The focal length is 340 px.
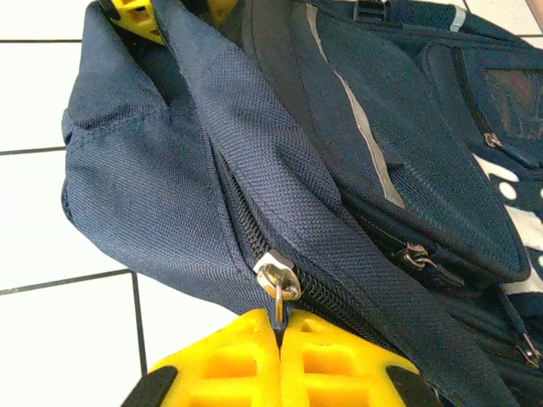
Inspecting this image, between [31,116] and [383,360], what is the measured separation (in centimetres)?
29.4

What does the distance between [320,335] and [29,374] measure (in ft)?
0.71

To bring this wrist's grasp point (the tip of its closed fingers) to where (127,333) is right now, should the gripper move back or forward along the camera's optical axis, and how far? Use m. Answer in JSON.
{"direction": "forward", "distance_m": 0.129}

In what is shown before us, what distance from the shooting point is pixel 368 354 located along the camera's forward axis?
6.7 centimetres

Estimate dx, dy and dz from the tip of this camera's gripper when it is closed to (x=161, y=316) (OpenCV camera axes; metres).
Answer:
(-0.077, 0.041, 0.136)

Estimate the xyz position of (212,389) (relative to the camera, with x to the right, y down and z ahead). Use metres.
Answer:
(-0.010, 0.032, 0.058)

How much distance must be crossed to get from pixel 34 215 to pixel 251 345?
0.23 meters

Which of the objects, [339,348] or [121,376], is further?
[121,376]

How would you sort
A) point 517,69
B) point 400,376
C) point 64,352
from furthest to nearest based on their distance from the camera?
1. point 517,69
2. point 64,352
3. point 400,376

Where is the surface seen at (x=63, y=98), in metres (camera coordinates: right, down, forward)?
(-0.164, -0.085, 0.262)

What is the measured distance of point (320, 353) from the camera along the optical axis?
0.232ft

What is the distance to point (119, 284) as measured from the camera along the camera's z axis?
0.23m

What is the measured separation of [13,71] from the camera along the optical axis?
0.26 m

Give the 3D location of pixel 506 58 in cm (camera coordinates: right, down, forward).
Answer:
(21.6, -13.7, 30.5)

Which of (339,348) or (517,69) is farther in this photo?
(517,69)

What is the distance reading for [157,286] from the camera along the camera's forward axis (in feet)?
0.77

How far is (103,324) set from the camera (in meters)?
0.22

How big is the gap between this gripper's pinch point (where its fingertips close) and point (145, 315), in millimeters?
165

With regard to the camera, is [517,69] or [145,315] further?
[517,69]

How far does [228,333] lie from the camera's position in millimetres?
77

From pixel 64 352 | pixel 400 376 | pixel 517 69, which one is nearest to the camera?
pixel 400 376

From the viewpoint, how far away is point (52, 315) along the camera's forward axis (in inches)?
8.49

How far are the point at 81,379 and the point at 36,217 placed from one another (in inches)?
4.44

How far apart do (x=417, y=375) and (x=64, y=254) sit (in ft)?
0.78

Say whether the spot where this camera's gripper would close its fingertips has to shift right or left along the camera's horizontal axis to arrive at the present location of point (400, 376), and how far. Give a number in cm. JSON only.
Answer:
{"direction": "right", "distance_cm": 2.1}

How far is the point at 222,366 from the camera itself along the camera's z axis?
0.07 meters

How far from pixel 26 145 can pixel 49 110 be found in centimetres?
3.3
